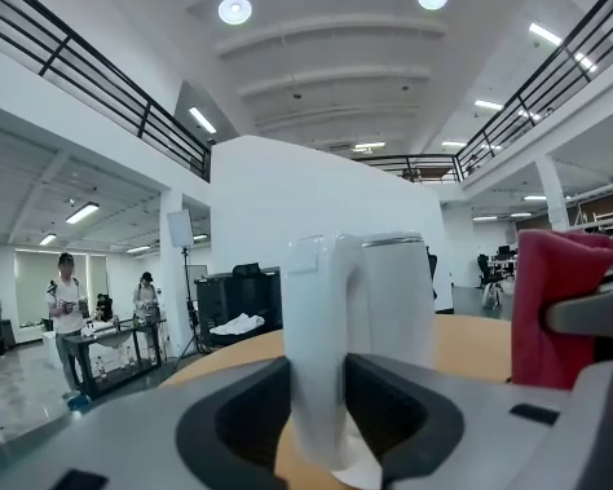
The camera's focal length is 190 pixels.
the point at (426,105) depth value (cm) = 517.6
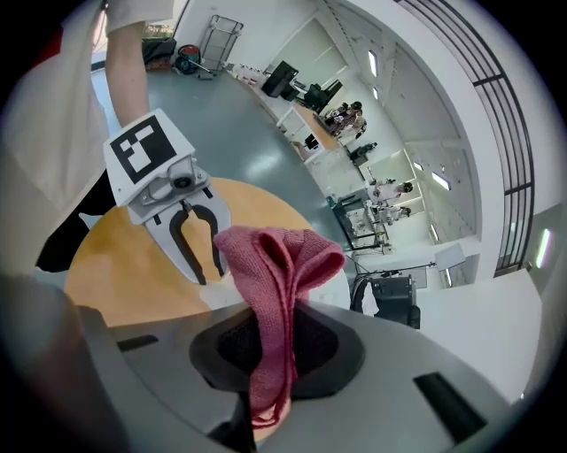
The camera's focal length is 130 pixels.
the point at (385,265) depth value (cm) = 216.1
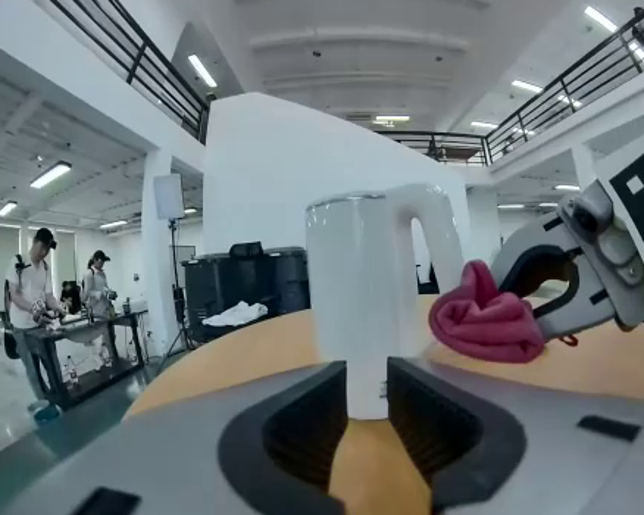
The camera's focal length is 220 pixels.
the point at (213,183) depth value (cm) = 324.3
